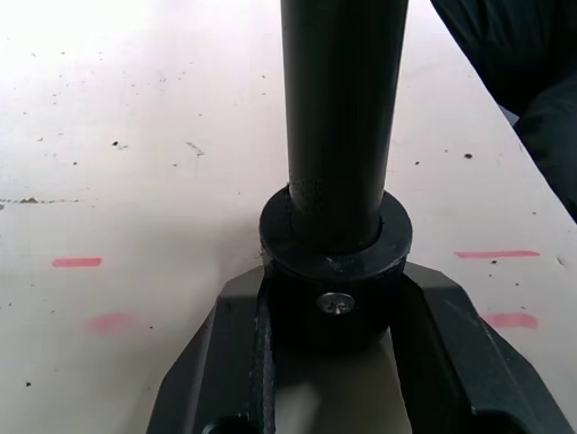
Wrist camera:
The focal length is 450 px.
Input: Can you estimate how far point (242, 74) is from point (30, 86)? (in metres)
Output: 0.077 m.
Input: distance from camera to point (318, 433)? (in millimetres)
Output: 85 mm.
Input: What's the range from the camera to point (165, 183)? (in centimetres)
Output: 13.2 cm.
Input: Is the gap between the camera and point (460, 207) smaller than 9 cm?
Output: No.
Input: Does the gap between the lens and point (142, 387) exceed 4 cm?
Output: Yes.
